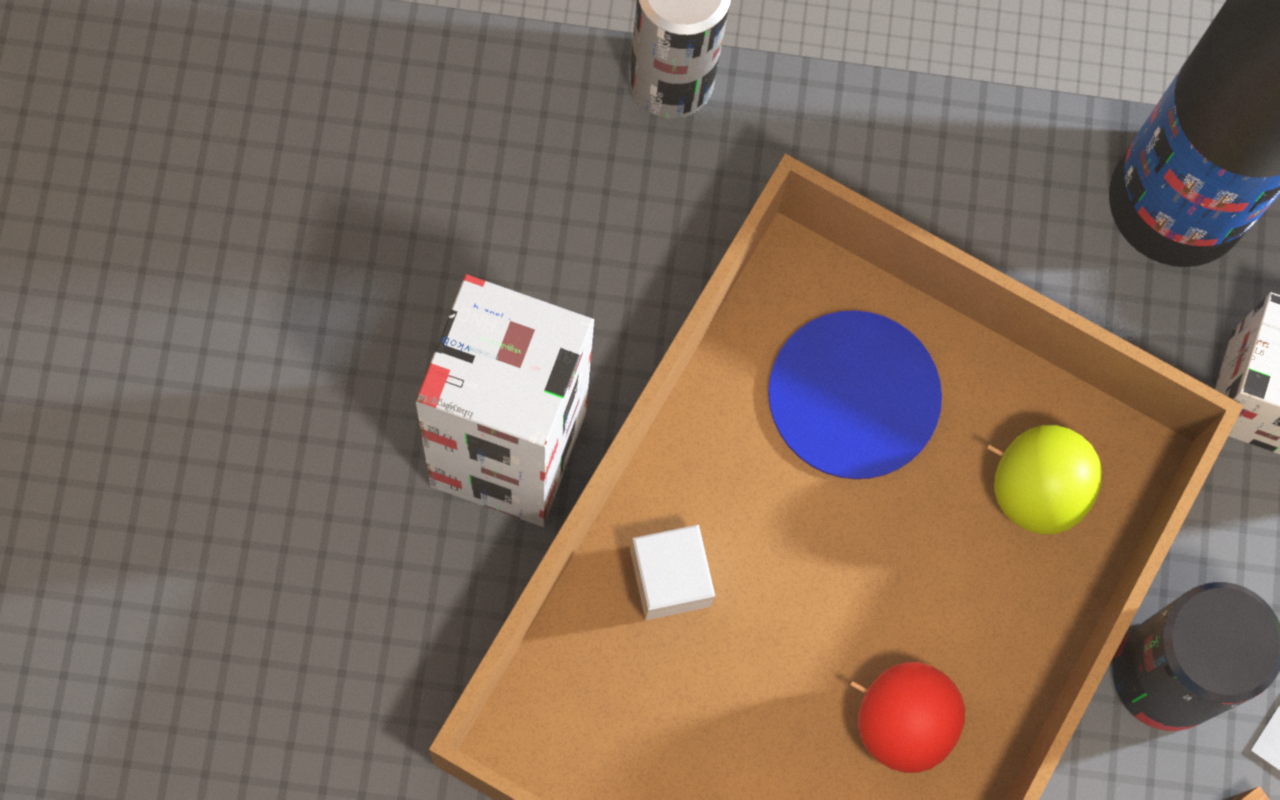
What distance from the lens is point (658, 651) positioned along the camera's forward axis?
4.508 feet

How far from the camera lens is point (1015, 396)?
1.425 meters

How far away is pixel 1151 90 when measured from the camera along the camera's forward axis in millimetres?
2327

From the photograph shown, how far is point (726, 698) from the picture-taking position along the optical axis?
1.369 meters

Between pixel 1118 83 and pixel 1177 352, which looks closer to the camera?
pixel 1177 352

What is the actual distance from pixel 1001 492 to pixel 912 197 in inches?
8.02

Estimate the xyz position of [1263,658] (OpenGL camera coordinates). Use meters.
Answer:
(0.333, -0.138, -1.268)

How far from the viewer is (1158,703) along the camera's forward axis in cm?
132.2

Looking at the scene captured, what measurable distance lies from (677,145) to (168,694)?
17.71 inches

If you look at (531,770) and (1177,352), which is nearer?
(531,770)

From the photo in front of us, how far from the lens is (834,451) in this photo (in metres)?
1.406

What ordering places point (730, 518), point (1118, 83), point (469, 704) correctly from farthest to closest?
point (1118, 83) → point (730, 518) → point (469, 704)

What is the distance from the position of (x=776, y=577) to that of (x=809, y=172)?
0.778ft

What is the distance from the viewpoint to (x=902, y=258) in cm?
140.9

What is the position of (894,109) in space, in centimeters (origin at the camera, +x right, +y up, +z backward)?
(15.8, 18.0, -147.3)

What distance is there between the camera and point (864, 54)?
2323mm

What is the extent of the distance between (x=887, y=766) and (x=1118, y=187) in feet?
1.256

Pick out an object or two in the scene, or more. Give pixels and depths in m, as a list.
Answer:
- coaster (855, 395): 1.416 m
- block (672, 572): 1.349 m
